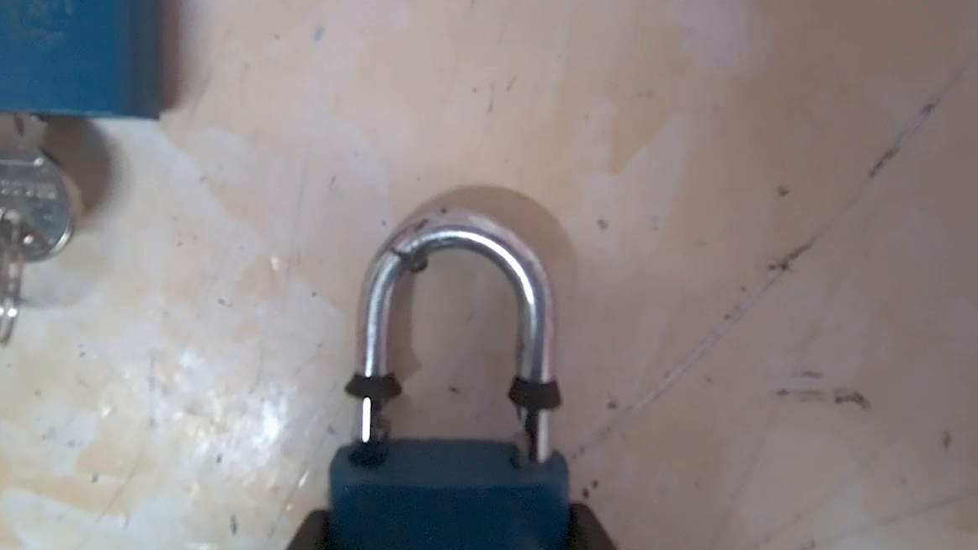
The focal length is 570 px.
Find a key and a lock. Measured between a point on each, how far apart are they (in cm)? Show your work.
Key: pixel (12, 198), depth ≈ 8.6 cm
Lock: pixel (449, 514), depth ≈ 8.2 cm
Difference in the image plane ≈ 8.0 cm
Depth difference = 8.6 - 8.2 = 0.4 cm
Total distance = √(difference in the image plane² + depth difference²) = √(8.0² + 0.4²) = 8.0 cm
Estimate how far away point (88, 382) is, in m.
0.097
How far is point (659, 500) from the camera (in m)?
0.098
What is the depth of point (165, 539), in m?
0.099
